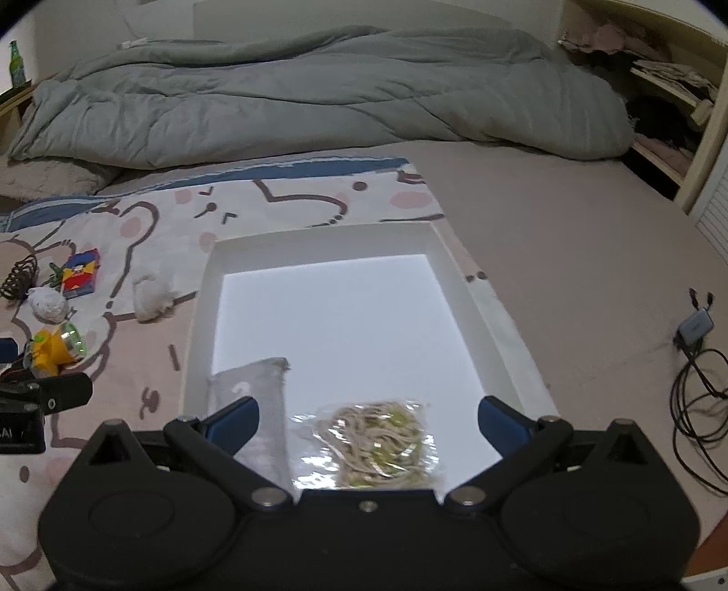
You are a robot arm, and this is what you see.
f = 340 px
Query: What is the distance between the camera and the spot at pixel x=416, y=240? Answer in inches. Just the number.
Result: 16.5
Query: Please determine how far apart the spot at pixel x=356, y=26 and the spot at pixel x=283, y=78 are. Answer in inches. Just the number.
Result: 16.9
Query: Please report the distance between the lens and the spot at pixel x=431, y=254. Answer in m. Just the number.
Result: 0.414
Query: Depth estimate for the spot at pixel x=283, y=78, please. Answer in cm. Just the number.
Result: 61.2
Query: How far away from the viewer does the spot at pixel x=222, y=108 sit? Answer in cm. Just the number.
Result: 58.6
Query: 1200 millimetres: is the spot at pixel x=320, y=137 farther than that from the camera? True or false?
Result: false
